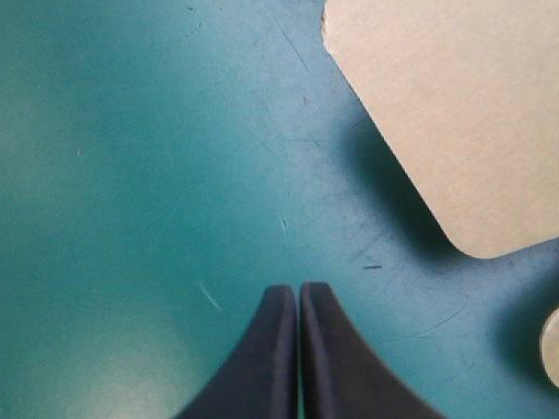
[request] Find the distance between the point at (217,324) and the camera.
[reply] About 0.28 metres.
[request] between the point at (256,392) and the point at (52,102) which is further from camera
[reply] the point at (52,102)
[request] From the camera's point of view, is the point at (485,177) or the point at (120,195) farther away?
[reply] My answer is the point at (120,195).
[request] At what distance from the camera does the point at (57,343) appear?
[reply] I'd say 0.28 metres.
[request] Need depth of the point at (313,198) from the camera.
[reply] Somewhere near 0.28 metres.
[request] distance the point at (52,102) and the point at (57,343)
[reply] Somewhere around 0.13 metres.
